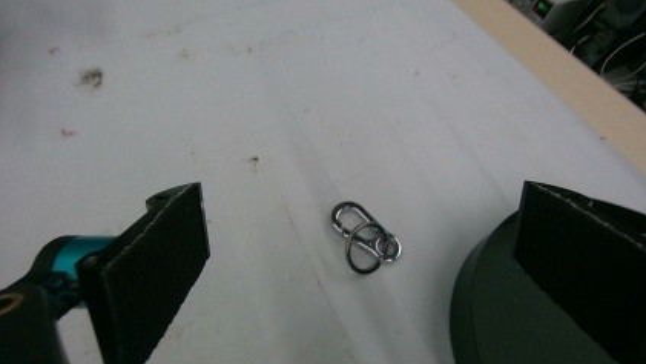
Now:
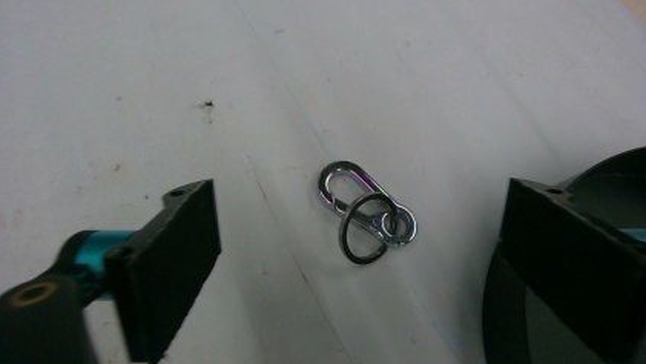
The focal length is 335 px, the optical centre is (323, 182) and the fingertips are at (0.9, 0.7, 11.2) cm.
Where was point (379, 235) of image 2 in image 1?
[374, 254]
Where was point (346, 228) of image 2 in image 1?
[349, 247]
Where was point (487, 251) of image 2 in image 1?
[454, 269]
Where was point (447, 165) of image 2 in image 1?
[425, 206]
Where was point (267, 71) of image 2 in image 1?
[297, 137]
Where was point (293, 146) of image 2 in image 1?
[314, 190]
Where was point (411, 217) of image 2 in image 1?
[398, 242]
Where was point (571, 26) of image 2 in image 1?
[520, 112]
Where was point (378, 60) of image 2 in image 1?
[377, 132]
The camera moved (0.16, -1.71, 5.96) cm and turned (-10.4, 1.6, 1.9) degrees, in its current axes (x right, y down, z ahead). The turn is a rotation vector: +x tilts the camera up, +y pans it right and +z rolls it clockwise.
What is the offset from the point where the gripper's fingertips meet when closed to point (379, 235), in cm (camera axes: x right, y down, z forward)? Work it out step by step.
In image 1: (374, 254)
Lens distortion: small
With the camera's turn undone = (374, 254) rotated by (10.4, -1.6, -1.9) degrees = (365, 190)
Parallax in y = 190 - 235 = -45 px
Pixels from centre = 190 - 182 = 8 px
Depth = (focal length * move down - pixels from centre * move ahead) / parallax = (335 * (-1.71) - 8 * 5.96) / (-45) = (-572.85 - 47.68) / (-45) = -620.53 / (-45) = 13.8 cm
Right of the camera = (x - centre x) * depth / focal length = (379 - 323) * 13.8 / 335 = 2.3 cm
Down from the camera = (y - centre y) * depth / focal length = (235 - 182) * 13.8 / 335 = 2.2 cm
From the fingertips = (right, down, depth) - fingertips = (2.3, 2.2, 13.8) - (0.9, 0.7, 11.2) = (1.4, 1.5, 2.6) cm
Between the fingers? no
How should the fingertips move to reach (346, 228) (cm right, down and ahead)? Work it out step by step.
In image 1: (349, 247)
Lens distortion: small
With the camera's turn undone = (349, 247) rotated by (10.4, -1.6, -1.9) degrees = (340, 185)
Parallax in y = 185 - 228 = -43 px
Pixels from centre = 185 - 182 = 3 px
Depth = (focal length * move down - pixels from centre * move ahead) / parallax = (335 * (-1.71) - 3 * 5.96) / (-43) = (-572.85 - 17.88) / (-43) = -590.73 / (-43) = 13.7 cm
Right of the camera = (x - centre x) * depth / focal length = (346 - 323) * 13.7 / 335 = 0.9 cm
Down from the camera = (y - centre y) * depth / focal length = (228 - 182) * 13.7 / 335 = 1.9 cm
From the fingertips = (right, down, depth) - fingertips = (0.9, 1.9, 13.7) - (0.9, 0.7, 11.2) = (0.0, 1.2, 2.5) cm
Between the fingers? no
